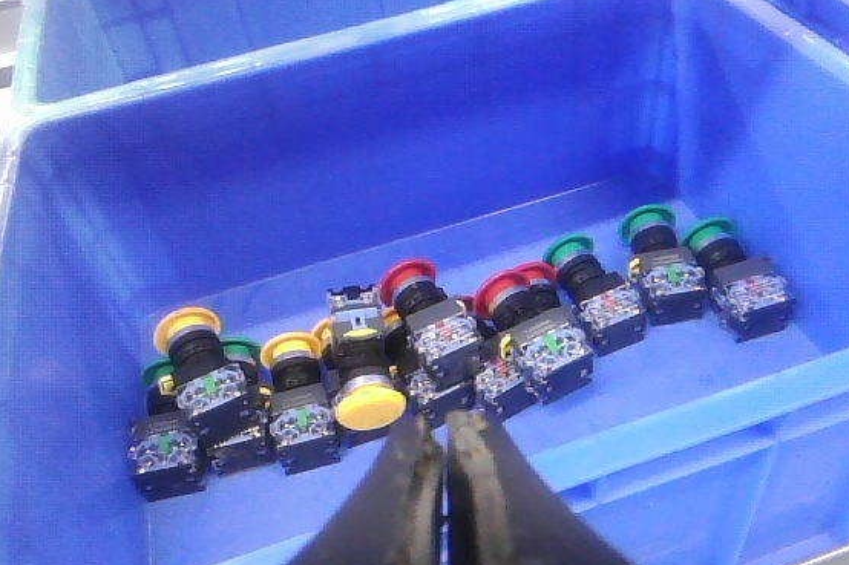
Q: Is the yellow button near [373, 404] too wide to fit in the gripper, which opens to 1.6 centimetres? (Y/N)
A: Y
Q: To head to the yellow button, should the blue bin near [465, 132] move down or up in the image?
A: Down
